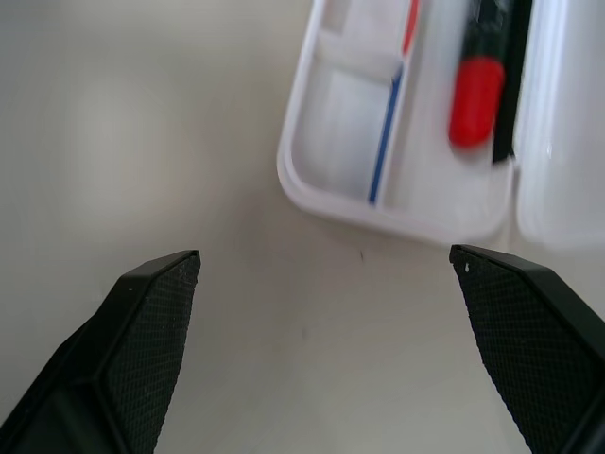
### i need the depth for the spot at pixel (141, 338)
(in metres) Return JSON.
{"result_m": 0.065}

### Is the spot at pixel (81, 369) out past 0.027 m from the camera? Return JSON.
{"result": true}

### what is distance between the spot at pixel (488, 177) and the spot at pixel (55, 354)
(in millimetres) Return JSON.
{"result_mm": 154}

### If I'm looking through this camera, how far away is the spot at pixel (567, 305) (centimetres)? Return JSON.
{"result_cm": 6.4}

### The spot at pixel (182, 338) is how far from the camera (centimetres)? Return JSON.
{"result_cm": 8.7}

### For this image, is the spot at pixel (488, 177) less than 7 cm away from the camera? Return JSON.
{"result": false}

